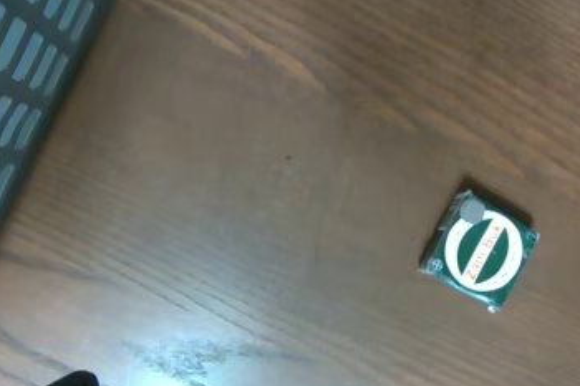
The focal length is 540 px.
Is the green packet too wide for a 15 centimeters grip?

no

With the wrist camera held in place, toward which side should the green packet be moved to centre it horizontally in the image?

left

